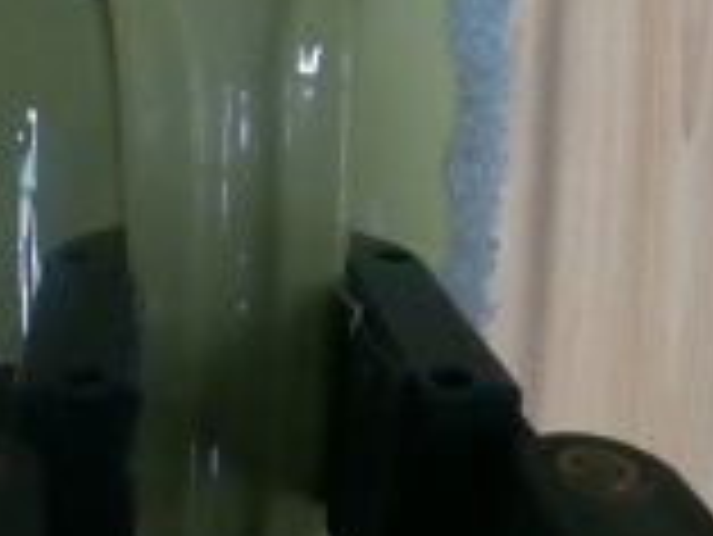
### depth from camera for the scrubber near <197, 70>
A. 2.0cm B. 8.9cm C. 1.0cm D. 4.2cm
B

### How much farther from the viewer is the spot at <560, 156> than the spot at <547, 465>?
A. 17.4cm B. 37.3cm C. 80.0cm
A

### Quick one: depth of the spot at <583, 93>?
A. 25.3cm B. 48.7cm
A

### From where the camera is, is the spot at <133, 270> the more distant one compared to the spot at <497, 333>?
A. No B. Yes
A

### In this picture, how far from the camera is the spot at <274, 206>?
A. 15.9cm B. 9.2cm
B

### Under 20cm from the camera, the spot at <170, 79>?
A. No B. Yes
B

